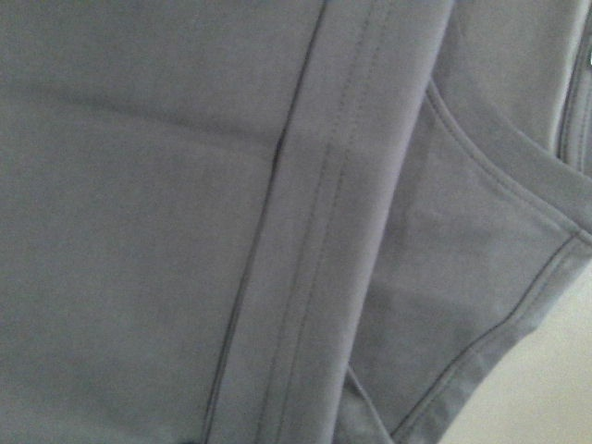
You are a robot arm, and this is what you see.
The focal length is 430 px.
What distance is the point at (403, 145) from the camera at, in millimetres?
It's about 143 millimetres away.
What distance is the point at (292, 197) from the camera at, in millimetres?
It's about 138 millimetres away.
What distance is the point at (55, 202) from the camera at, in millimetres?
It's about 127 millimetres away.
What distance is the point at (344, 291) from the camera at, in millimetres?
It's about 140 millimetres away.
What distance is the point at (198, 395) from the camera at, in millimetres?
It's about 137 millimetres away.
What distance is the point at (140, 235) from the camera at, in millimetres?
It's about 131 millimetres away.
